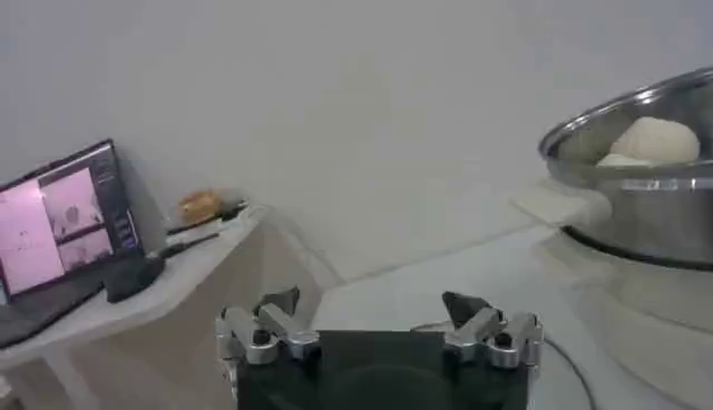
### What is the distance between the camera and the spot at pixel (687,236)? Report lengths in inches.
It's roughly 9.2 inches from the lens.

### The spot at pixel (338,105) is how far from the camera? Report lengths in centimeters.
Estimated at 66.4 centimeters.

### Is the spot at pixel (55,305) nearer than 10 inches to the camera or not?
no

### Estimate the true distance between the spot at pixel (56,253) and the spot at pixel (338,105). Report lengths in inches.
About 25.8 inches, straight-line.

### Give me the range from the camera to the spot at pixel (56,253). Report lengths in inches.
The spot at pixel (56,253) sits about 29.6 inches away.

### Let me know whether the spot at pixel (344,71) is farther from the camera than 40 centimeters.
yes

